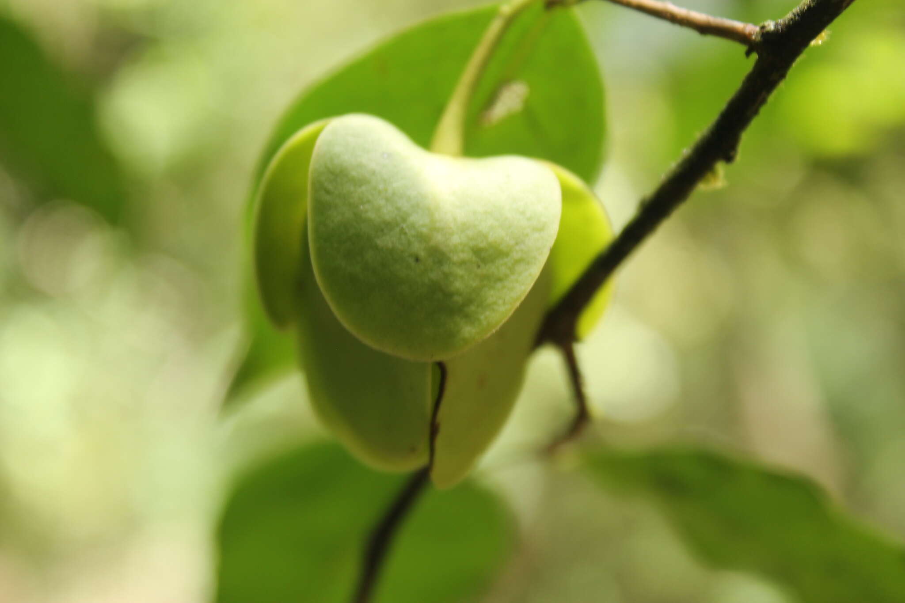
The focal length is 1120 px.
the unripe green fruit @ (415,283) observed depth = 0.08 metres
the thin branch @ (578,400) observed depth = 0.11 metres
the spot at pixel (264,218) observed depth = 0.09 metres
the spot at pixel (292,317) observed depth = 0.10 metres
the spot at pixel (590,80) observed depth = 0.10 metres
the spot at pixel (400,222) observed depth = 0.08 metres
